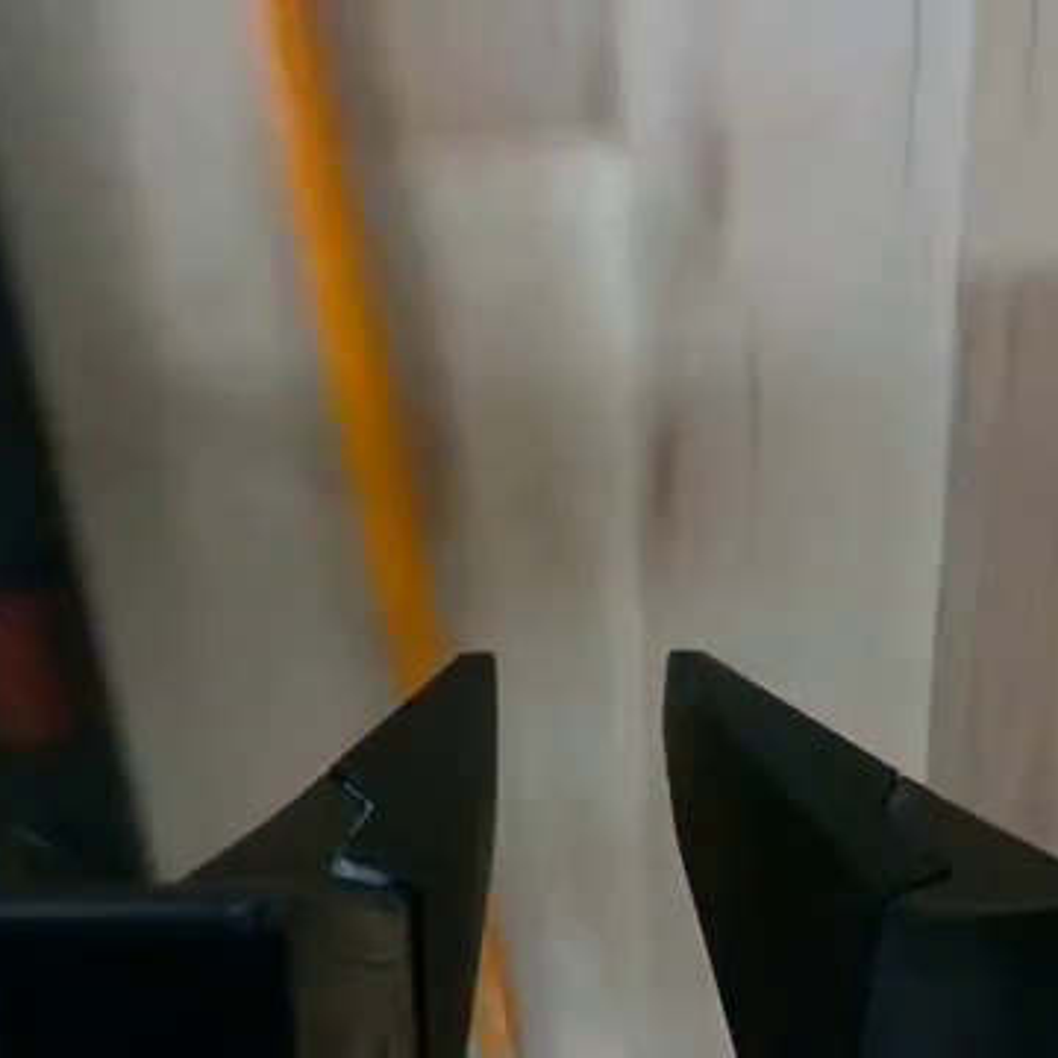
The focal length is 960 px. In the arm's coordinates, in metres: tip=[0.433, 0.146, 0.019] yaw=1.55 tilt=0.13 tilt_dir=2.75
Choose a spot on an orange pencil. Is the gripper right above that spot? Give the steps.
Orange pencil: at (365, 442)
Going straight down, the gripper lands at: (575, 629)
Error right in the picture ≈ -0.029 m
Error up in the picture ≈ 0.027 m
Picture right, in the arm's axes = (cos(yaw), sin(yaw)) = (cos(1.55), sin(1.55)) = (0.021, 1.000)
Picture up, in the arm's axes = (-sin(yaw), cos(yaw)) = (-1.000, 0.021)
Move = error right · picture right + error up · picture up = -0.029 · (0.021, 1.000) + 0.027 · (-1.000, 0.021) = (-0.028, -0.028) m
Goal = tip + move = (0.433, 0.146) + (-0.028, -0.028) = (0.405, 0.118) m
Distance to move = √((-0.028)² + (-0.028)²) = 0.040 m
Lined up (within 0.02 m)? 0.040 ≥ 0.02, so no
